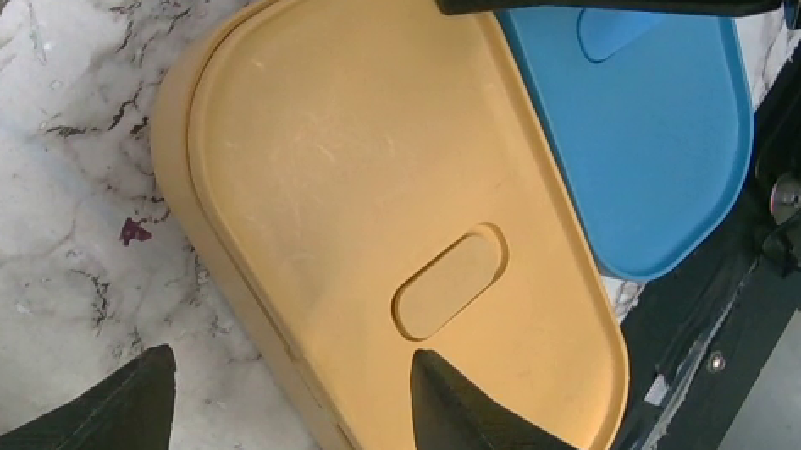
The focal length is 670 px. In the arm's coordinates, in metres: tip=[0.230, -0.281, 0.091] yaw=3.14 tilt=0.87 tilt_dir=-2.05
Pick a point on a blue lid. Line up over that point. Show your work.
Blue lid: pixel (639, 93)
Spot straight below the gripper: (189, 312)
Offset right in the image ≈ 0.150 m
Offset up in the image ≈ 0.073 m
Image right, in the arm's axes = (cos(yaw), sin(yaw)) = (cos(3.14), sin(3.14)) = (-1.000, 0.002)
Image up, in the arm's axes = (-sin(yaw), cos(yaw)) = (-0.002, -1.000)
Move = offset right × image right + offset up × image up = 0.150 × (-1.000, 0.002) + 0.073 × (-0.002, -1.000) = (-0.150, -0.073) m
Target = tip + move = (0.230, -0.281) + (-0.150, -0.073) = (0.080, -0.354) m
Length of the move = √((-0.150)² + (-0.073)²) = 0.167 m
Lined up before moving (within 0.02 m)? 0.167 ≥ 0.02, so no
